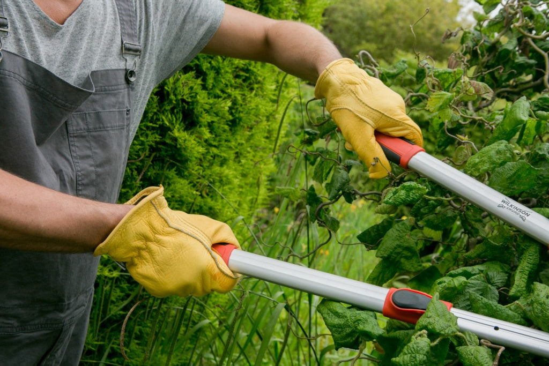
Q1. Would you say the overalls pocket at [98, 152] is behind the glove cuff at [138, 206], depth-wise, from the camera's view? Write 1 for yes and 0 for no.
A1. 1

Q2. i need the depth for the yellow leather glove at [170, 248]
Give it in centimetres. Answer in a sentence.
A2. The yellow leather glove at [170, 248] sits 104.0 cm from the camera.

Q3. please estimate depth for point [76, 274]
Give it in centimetres. Answer in a sentence.
A3. In this image, the depth of point [76, 274] is roughly 121.4 cm.

Q4. As seen in the photo, which lies farther from the camera: point [385, 115] or point [244, 69]? Answer in a sentence.
A4. Of point [385, 115] and point [244, 69], the more distant from the viewpoint is point [244, 69].

Q5. Depth reading at point [167, 24], in centimetres? Answer in a sentence.
A5. Along the camera's viewing axis, point [167, 24] is 131.4 cm out.

Q6. Taking depth into account, what's the distance between the overalls pocket at [98, 152] and the glove cuff at [138, 206], in centimetres? Answer in a sentence.
A6. The direct distance between the overalls pocket at [98, 152] and the glove cuff at [138, 206] works out to 20.8 cm.

